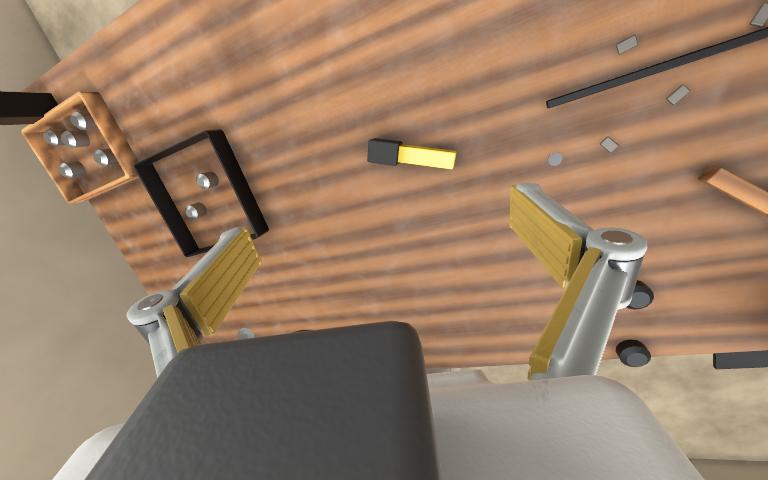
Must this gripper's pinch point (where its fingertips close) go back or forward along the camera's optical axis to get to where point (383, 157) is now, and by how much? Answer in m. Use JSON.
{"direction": "forward", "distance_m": 0.327}

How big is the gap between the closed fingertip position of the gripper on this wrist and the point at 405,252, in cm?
42.6

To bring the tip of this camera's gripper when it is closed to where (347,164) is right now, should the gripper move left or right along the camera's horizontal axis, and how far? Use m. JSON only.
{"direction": "left", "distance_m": 0.063}

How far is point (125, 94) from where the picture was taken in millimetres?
626

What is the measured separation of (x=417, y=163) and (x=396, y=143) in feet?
0.153

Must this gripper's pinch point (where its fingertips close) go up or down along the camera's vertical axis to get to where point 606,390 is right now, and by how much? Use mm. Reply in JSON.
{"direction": "down", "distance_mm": 31}

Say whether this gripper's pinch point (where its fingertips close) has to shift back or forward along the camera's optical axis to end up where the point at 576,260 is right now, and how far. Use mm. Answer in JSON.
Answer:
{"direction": "back", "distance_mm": 58}

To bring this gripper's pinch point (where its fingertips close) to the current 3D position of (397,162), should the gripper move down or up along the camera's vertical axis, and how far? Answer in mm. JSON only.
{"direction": "up", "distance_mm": 119}

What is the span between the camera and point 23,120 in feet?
2.105

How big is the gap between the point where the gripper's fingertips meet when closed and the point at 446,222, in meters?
0.396

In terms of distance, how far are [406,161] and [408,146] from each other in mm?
24

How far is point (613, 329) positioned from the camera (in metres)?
0.545

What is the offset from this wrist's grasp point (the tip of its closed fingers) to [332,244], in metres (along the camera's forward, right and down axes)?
(0.460, -0.102, 0.017)

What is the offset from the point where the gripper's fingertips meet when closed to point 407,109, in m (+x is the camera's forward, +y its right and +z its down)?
(0.324, 0.041, -0.202)

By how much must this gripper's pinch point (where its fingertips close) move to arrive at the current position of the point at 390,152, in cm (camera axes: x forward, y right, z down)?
(32.1, 1.4, -13.2)

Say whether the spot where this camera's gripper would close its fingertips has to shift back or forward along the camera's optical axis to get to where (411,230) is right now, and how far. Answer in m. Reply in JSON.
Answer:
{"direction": "forward", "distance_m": 0.402}

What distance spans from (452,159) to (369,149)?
134mm

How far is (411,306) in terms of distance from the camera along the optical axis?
639 millimetres

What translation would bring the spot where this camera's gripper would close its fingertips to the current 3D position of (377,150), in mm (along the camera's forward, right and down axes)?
(325, -7, -137)

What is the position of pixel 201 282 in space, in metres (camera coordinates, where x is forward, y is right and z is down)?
(0.131, -0.078, 0.018)
